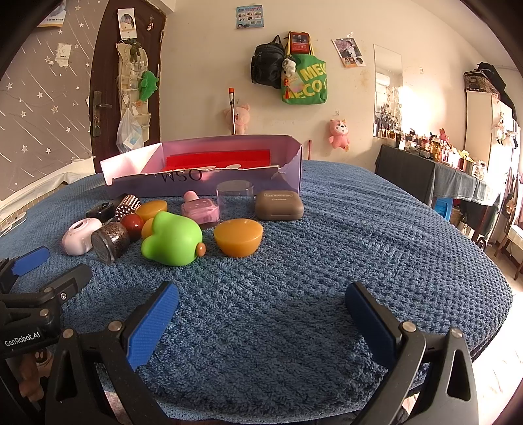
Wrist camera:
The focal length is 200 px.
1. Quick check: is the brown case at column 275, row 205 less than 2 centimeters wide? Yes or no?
No.
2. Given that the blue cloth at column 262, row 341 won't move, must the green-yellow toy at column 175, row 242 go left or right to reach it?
Right.
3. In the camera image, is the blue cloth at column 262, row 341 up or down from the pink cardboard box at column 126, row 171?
Down.
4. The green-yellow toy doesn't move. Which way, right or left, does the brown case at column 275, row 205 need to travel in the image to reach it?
Left.
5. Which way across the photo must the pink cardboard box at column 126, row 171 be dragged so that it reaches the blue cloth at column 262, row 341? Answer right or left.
Right.
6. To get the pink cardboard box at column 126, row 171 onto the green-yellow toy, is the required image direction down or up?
Down.
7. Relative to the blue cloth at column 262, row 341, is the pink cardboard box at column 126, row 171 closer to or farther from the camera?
Farther.
